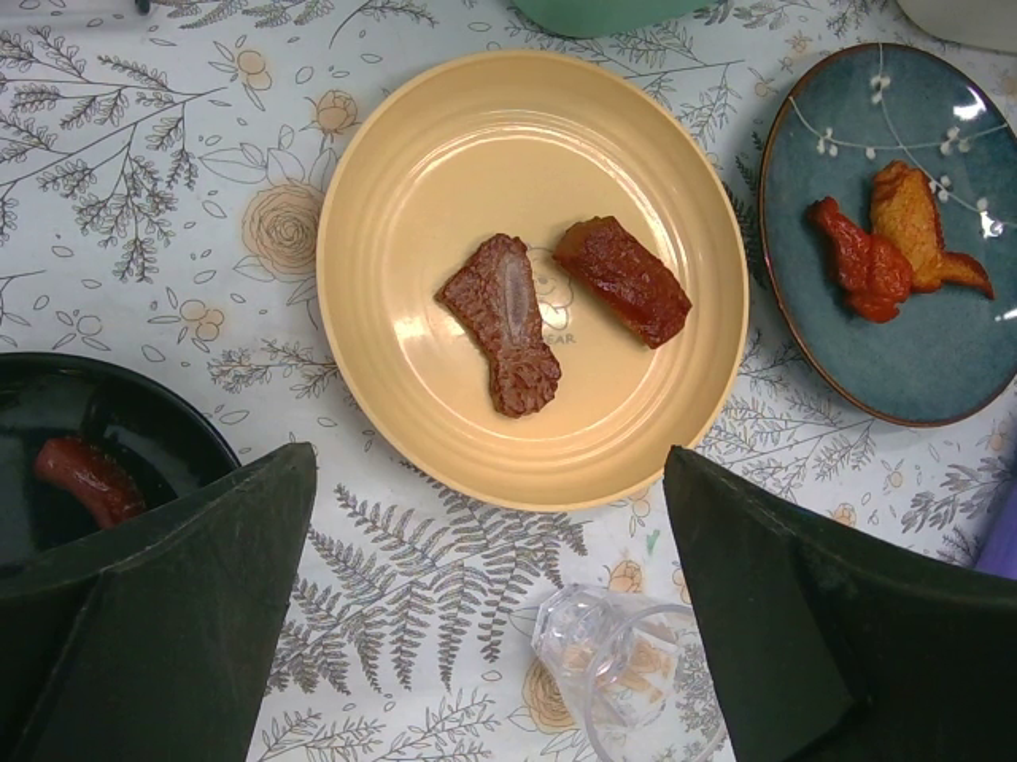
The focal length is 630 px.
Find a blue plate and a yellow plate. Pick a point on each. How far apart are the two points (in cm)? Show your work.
Blue plate: pixel (877, 103), depth ≈ 34.9 cm
Yellow plate: pixel (520, 143), depth ≈ 28.6 cm
Offset in the image plane ≈ 21.1 cm
Depth offset = 34.9 - 28.6 = 6.3 cm
Straight-line distance = √(offset in the image plane² + depth offset²) = √(21.1² + 6.3²) = 22.0 cm
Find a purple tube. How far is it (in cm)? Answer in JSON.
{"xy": [997, 559], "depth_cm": 35.5}
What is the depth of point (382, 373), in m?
0.253
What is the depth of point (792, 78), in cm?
34.9
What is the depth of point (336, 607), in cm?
25.8
